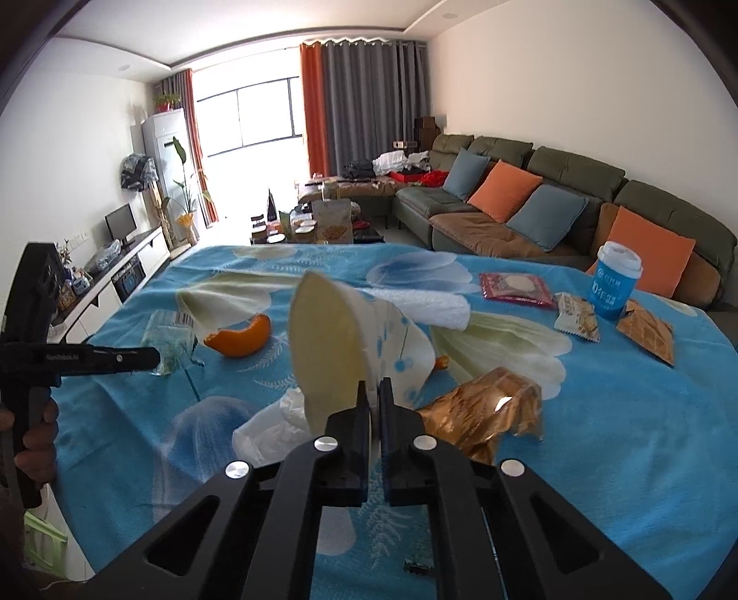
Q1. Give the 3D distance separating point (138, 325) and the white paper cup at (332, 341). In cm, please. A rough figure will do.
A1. 32

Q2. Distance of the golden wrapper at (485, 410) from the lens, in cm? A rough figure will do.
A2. 14

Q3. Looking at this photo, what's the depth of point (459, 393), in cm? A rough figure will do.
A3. 17

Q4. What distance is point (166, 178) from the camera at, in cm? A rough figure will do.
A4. 225

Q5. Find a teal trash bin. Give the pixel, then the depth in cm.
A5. not in view

